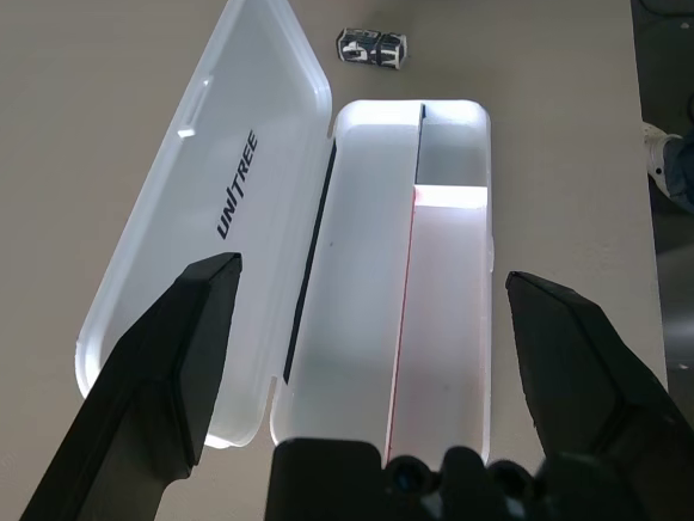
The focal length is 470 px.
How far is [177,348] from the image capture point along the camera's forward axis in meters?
0.08

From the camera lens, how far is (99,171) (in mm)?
317

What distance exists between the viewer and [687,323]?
402 mm

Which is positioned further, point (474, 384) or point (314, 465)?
point (474, 384)

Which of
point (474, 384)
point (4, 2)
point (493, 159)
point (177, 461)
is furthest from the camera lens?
point (4, 2)

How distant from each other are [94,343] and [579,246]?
207 mm

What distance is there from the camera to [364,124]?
0.964 feet

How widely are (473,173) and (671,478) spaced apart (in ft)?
0.68

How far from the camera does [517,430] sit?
7.27 inches

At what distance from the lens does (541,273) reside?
220 millimetres

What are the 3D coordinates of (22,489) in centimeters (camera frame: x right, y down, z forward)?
(-14.7, 10.4, 20.8)

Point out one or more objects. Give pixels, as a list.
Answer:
- white pencil case (246, 175)

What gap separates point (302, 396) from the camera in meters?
0.21

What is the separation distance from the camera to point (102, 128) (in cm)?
34.2

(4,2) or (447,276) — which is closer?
(447,276)

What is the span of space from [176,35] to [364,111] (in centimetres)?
20.9

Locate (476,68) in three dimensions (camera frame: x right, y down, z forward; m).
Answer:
(0.084, -0.125, 0.305)

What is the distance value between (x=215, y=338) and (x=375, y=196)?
0.17 m
